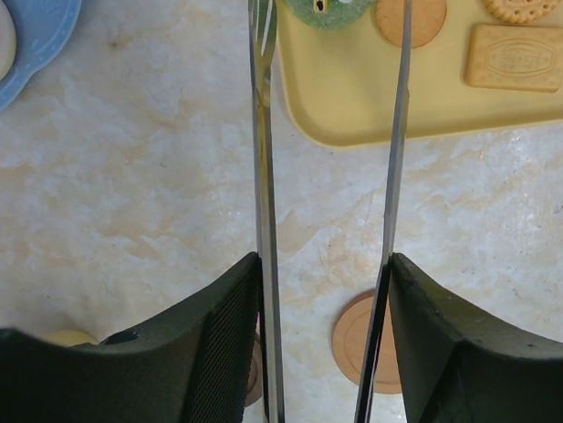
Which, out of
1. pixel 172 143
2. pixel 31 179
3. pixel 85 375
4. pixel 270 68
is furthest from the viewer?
pixel 31 179

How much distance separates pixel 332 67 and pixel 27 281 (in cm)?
29.1

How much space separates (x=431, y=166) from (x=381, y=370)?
16.2 centimetres

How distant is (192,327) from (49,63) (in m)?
0.271

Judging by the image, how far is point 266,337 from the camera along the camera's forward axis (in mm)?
311

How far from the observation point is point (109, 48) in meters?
0.271

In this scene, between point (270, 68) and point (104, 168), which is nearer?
point (270, 68)

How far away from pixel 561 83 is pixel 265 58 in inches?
7.18

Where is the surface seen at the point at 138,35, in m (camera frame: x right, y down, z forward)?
(-0.092, -0.114, 0.265)

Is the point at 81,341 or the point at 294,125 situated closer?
the point at 294,125

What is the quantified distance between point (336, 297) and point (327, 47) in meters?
0.175

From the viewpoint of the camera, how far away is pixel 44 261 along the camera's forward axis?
329mm

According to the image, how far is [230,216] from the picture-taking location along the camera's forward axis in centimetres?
29.1

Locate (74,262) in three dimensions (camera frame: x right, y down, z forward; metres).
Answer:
(-0.160, 0.040, 0.324)

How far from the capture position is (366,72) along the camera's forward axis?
24.4 centimetres

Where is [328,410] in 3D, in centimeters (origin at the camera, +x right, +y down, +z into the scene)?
(4.0, 16.7, 32.6)

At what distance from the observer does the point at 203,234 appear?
0.298 meters

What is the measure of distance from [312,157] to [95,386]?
0.759 ft

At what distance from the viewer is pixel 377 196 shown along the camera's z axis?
0.879 ft

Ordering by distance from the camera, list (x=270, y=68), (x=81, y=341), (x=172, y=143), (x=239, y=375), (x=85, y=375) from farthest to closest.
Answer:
(x=81, y=341), (x=172, y=143), (x=270, y=68), (x=239, y=375), (x=85, y=375)

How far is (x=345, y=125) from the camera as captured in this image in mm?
256

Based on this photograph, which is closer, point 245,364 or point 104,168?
point 245,364

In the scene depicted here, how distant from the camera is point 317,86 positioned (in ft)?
0.827
